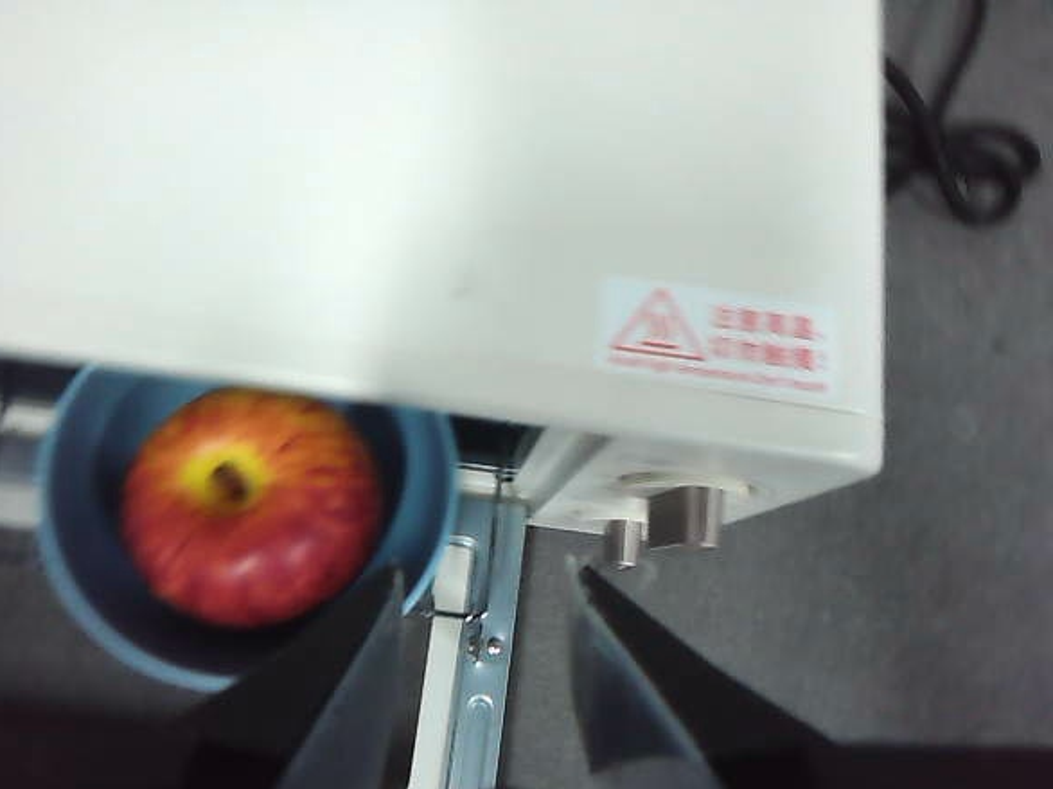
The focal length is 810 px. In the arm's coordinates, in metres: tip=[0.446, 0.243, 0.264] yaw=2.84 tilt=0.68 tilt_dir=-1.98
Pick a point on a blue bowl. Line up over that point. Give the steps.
Blue bowl: at (108, 408)
Where the gripper would land: (440, 644)
Gap right in the image ≈ -0.103 m
Gap up in the image ≈ 0.060 m
Image right, in the arm's axes = (cos(yaw), sin(yaw)) = (cos(2.84), sin(2.84)) = (-0.955, 0.297)
Image up, in the arm's axes = (-sin(yaw), cos(yaw)) = (-0.297, -0.955)
Move = gap right * image right + gap up * image up = -0.103 * (-0.955, 0.297) + 0.060 * (-0.297, -0.955) = (0.081, -0.088) m
Goal = tip + move = (0.446, 0.243) + (0.081, -0.088) = (0.527, 0.155) m
Length of the move = sqrt(0.081^2 + (-0.088)^2) = 0.120 m
Lined up before the move (within 0.02 m)? 0.120 >= 0.02, so no
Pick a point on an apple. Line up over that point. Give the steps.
Apple: at (252, 495)
Where the gripper would land: (440, 644)
Gap right in the image ≈ -0.058 m
Gap up in the image ≈ 0.033 m
Image right, in the arm's axes = (cos(yaw), sin(yaw)) = (cos(2.84), sin(2.84)) = (-0.955, 0.297)
Image up, in the arm's axes = (-sin(yaw), cos(yaw)) = (-0.297, -0.955)
Move = gap right * image right + gap up * image up = -0.058 * (-0.955, 0.297) + 0.033 * (-0.297, -0.955) = (0.046, -0.049) m
Goal = tip + move = (0.446, 0.243) + (0.046, -0.049) = (0.492, 0.194) m
Length of the move = sqrt(0.046^2 + (-0.049)^2) = 0.067 m
Lined up before the move (within 0.02 m)? 0.067 >= 0.02, so no
